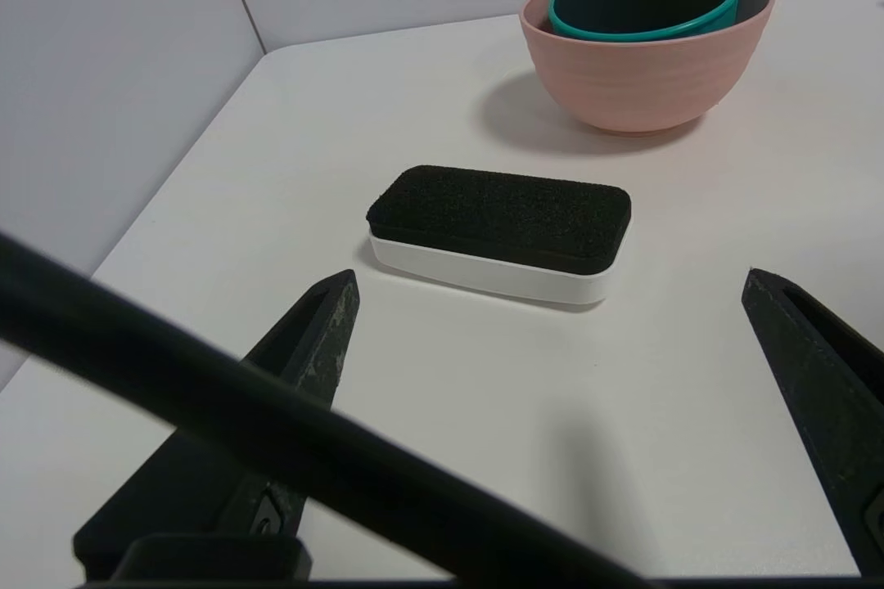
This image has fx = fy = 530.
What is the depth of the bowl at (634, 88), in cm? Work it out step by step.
True span ≈ 12.2 cm
Edge pixels: (535, 67), (746, 67)
Span in the image = 746 − 535 = 211 px
Depth = focal length × true span ÷ span in the image = 530 × 12.2 ÷ 211 = 30.6 cm
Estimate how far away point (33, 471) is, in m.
0.213
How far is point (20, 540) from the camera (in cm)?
19.2
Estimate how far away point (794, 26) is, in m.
0.448
